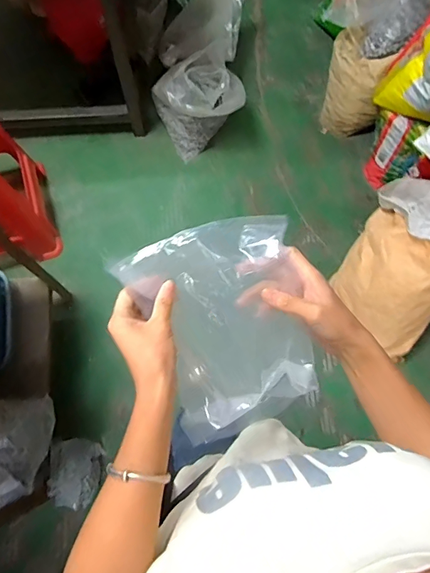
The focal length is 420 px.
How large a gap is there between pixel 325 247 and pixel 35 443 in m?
1.076

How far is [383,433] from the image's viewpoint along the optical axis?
1.393 ft

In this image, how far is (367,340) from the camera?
41.8cm

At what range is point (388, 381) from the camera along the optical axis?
417 millimetres

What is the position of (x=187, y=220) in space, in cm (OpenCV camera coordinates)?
(-10.3, -24.1, 155.7)

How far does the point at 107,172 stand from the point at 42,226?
0.335m

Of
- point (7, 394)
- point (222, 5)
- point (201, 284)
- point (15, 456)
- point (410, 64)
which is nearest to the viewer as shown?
point (201, 284)

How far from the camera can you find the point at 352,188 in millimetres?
1585

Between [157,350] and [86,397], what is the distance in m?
1.044

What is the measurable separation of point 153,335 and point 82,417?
1034mm

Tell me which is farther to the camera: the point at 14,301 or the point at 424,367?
the point at 424,367

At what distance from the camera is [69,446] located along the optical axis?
119.1 cm

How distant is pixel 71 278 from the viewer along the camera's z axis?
1.473m

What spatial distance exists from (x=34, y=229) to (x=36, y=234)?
20mm

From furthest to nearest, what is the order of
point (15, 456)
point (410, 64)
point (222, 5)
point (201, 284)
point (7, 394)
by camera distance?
point (222, 5) > point (410, 64) > point (7, 394) > point (15, 456) > point (201, 284)

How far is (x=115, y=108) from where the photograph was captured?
1.453 metres

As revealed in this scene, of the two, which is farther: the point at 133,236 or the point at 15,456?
the point at 133,236

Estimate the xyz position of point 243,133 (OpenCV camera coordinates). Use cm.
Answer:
(11.5, -61.3, 169.7)

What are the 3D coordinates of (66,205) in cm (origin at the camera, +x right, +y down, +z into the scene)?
(-54.0, -29.2, 153.2)

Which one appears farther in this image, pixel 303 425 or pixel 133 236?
pixel 133 236

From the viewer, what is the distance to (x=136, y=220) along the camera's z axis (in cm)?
156.4

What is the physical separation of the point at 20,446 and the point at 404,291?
104.0 cm

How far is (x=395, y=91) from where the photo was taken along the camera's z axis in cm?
133.8
